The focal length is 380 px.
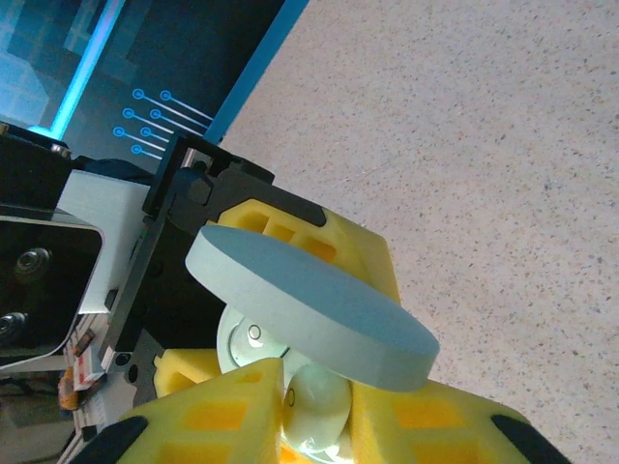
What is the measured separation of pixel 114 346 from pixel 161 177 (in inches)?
2.52

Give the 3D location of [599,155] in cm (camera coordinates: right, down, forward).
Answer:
(23.5, -6.6, 30.6)

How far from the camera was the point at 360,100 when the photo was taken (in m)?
0.478

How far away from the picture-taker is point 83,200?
0.427ft

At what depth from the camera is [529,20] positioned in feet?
1.188

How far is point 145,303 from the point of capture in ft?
0.452

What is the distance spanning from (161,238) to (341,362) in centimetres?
9.2

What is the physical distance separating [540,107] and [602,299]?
0.573 ft

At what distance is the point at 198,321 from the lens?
15.5 cm

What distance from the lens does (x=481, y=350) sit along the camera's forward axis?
333mm

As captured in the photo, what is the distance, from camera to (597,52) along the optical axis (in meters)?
0.321

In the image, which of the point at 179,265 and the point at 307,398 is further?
the point at 179,265

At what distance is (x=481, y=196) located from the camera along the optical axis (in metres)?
0.359

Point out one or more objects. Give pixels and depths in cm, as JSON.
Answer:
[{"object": "earbud", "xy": [314, 417], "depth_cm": 8.3}]

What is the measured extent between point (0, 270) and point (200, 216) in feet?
0.175

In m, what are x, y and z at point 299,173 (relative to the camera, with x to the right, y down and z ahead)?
(-0.016, -0.086, 0.522)

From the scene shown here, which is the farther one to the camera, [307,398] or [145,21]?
[145,21]
